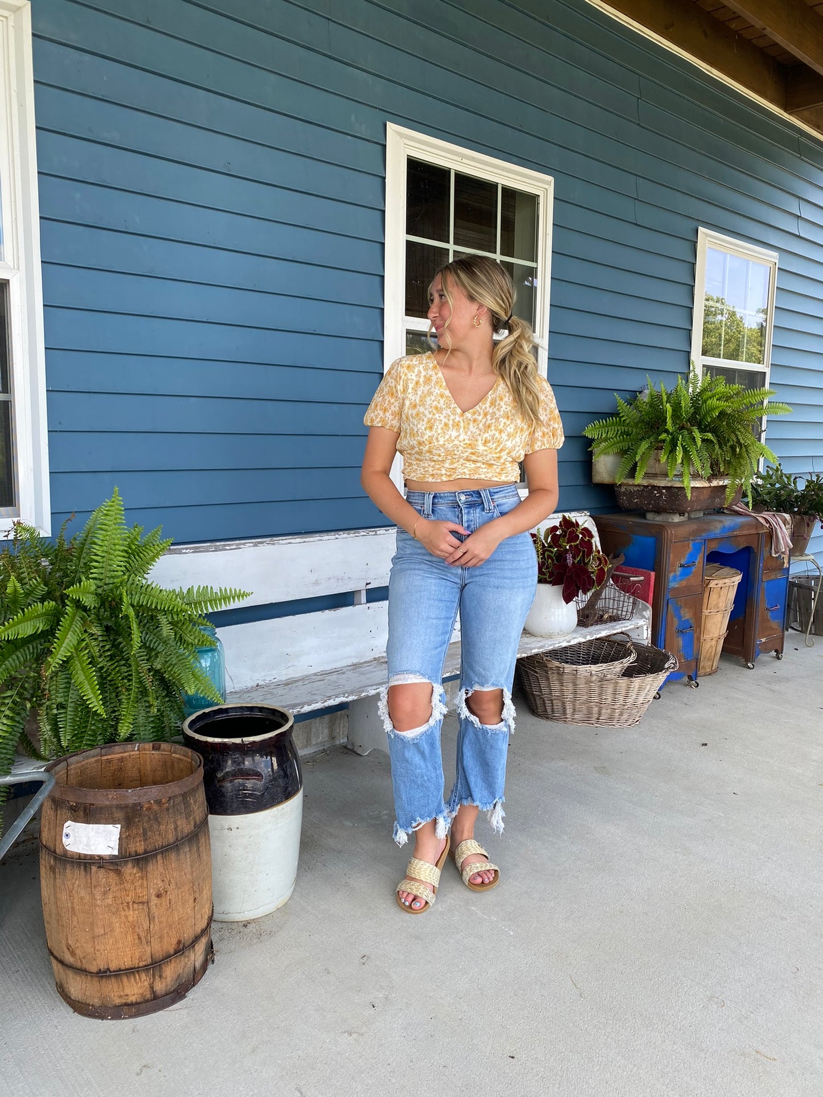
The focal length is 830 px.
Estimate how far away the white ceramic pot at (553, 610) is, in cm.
360.5
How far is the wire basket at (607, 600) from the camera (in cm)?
406.2
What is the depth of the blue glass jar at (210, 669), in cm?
248.2
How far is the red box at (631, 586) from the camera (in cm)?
418.4
